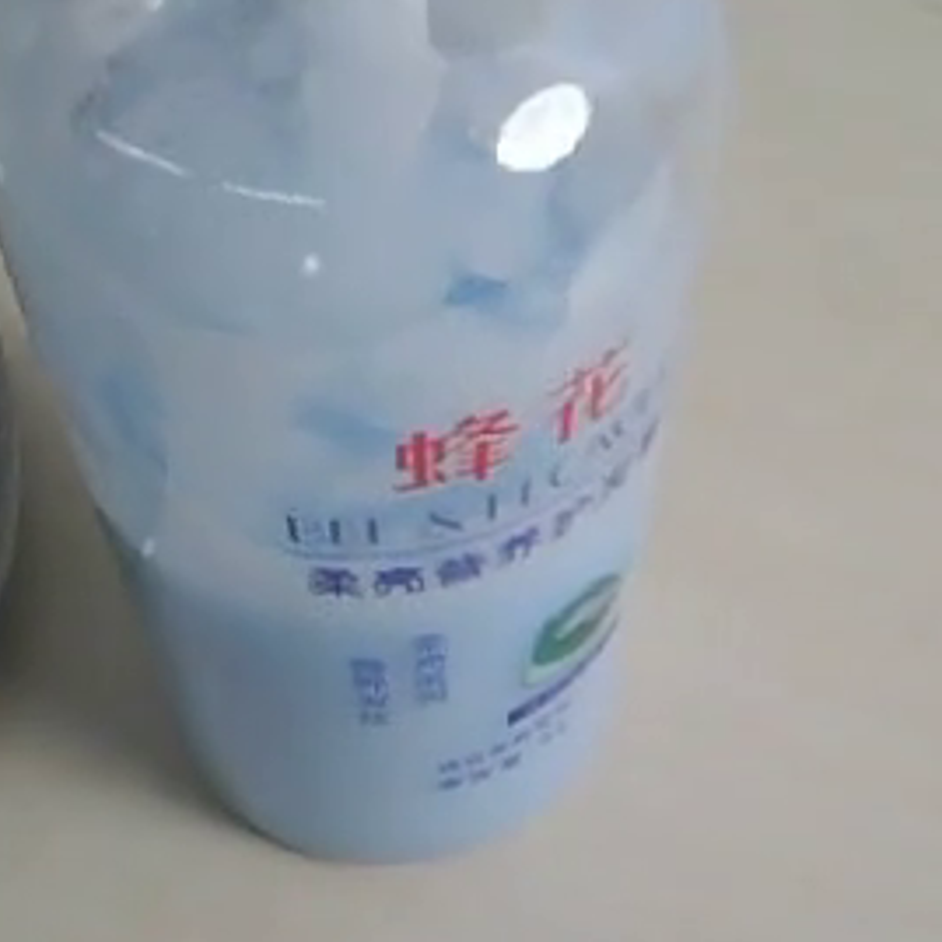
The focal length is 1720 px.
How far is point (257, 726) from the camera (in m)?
0.273
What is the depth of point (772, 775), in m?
0.329
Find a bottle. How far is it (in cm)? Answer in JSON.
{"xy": [348, 40], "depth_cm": 17.3}
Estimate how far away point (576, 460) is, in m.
0.215
